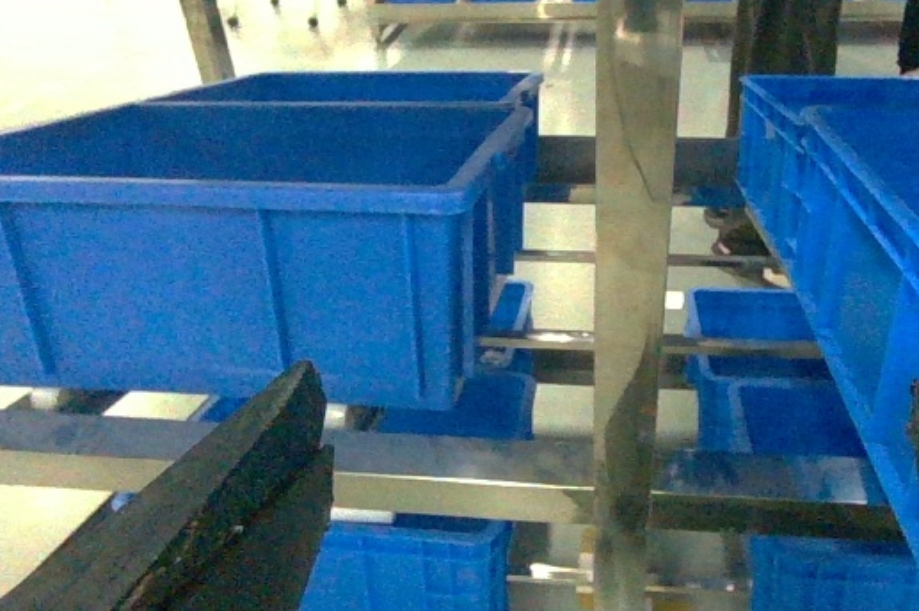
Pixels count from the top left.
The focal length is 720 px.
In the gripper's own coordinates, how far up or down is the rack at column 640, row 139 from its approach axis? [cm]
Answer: down by 6.8 centimeters
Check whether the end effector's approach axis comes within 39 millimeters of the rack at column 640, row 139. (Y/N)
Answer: N
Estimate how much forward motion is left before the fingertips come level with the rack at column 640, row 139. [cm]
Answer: about 23.8 centimeters
